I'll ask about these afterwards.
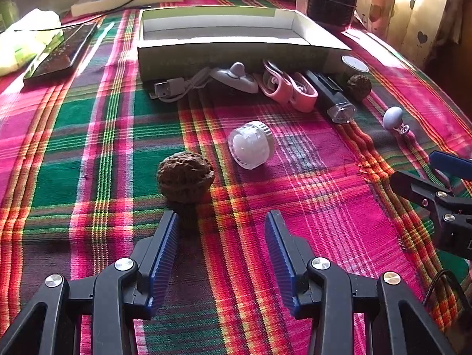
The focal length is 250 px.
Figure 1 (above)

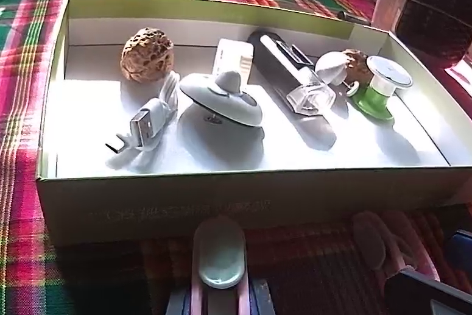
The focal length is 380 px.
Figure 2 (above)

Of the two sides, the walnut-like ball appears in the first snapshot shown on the right.
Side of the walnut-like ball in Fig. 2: left.
